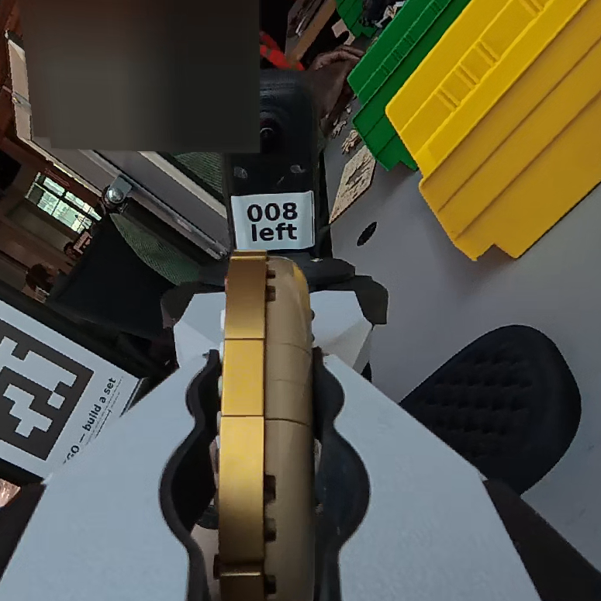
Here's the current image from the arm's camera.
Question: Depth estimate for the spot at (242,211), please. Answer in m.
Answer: 0.308 m.

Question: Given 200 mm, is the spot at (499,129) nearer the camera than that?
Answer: No.

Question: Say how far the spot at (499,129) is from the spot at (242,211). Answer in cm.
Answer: 20.4 cm.

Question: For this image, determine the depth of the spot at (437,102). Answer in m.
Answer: 0.619 m.

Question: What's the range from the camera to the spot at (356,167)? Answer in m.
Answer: 1.027 m.

